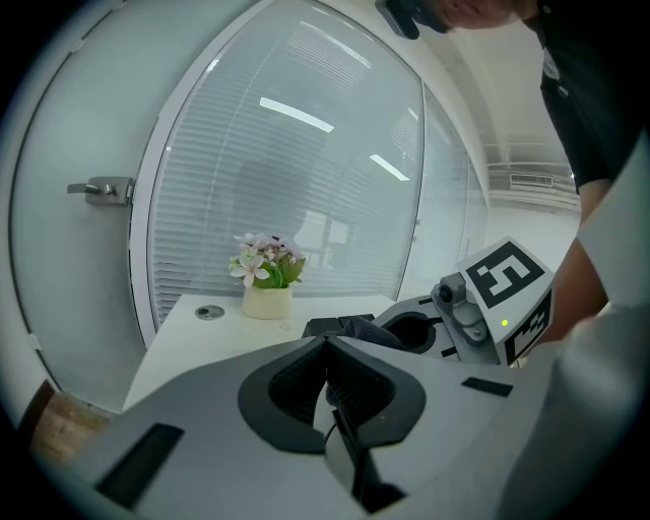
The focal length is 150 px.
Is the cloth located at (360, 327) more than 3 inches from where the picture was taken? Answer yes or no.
Yes.
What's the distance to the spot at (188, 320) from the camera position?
Approximately 9.7 inches.
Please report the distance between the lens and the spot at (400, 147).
Approximately 24.2 inches.
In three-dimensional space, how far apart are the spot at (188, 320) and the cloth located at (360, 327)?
Approximately 13.5 inches.
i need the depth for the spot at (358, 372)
Approximately 2.7 inches.
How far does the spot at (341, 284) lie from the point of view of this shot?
Approximately 24.1 inches.
